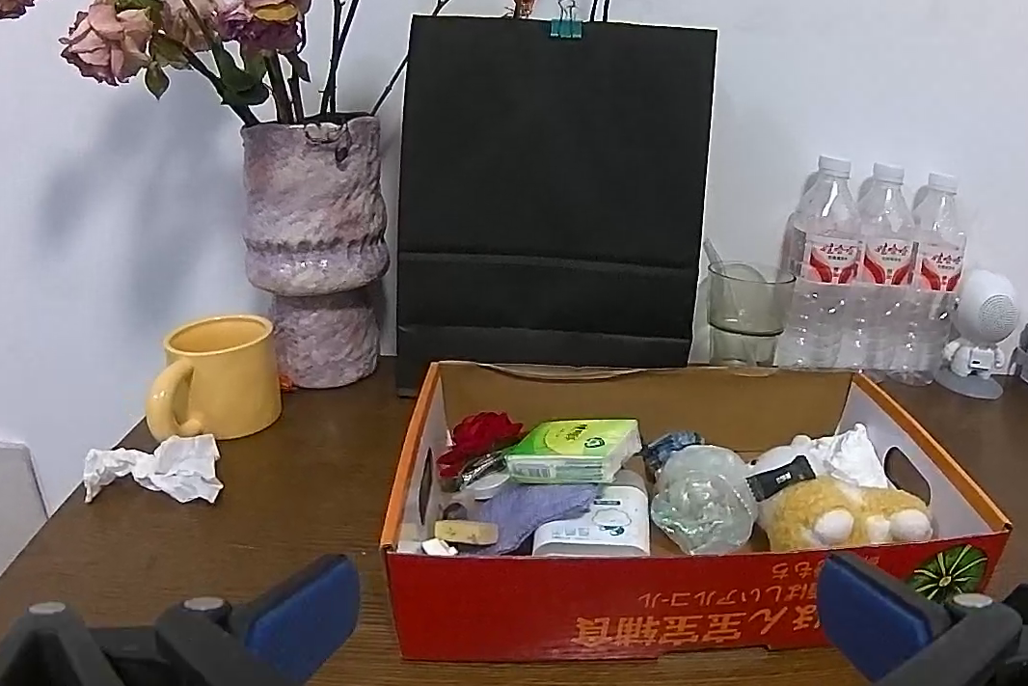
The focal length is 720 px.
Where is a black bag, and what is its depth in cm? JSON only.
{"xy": [553, 164], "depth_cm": 56.8}
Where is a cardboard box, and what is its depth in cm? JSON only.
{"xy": [509, 609], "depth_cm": 32.1}
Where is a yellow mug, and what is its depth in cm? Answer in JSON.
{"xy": [220, 386], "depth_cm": 51.0}
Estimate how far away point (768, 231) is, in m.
0.709
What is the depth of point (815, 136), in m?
0.669
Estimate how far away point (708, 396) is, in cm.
53.8
